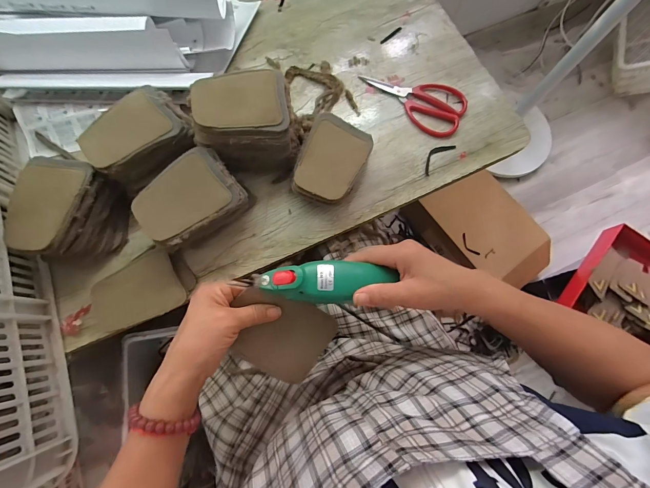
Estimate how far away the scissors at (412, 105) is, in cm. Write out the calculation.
Edge pixels: (358, 76), (458, 126)
Actual size across the view ≈ 19.6 cm
Apparent size = √((458 - 358)² + (126 - 76)²) = 112 px
Focal length ≈ 310 px
Distance from the camera = focal length · actual size / apparent size = 310 · 19.6 / 112 = 54.2 cm
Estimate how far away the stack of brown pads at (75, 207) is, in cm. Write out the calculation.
Edge pixels: (7, 208), (130, 208)
Actual size across the view ≈ 17.6 cm
Apparent size = 130 - 7 = 123 px
Distance from the camera = focal length · actual size / apparent size = 310 · 17.6 / 123 = 44.4 cm
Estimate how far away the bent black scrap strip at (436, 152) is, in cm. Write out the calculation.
Edge pixels: (455, 145), (425, 175)
Actual size across the view ≈ 7.0 cm
Apparent size = √((455 - 425)² + (175 - 145)²) = 42 px
Distance from the camera = focal length · actual size / apparent size = 310 · 7.0 / 42 = 51.7 cm
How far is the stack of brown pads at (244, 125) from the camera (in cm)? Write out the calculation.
Edge pixels: (194, 136), (297, 136)
Actual size across the view ≈ 15.1 cm
Apparent size = 297 - 194 = 103 px
Distance from the camera = focal length · actual size / apparent size = 310 · 15.1 / 103 = 45.4 cm
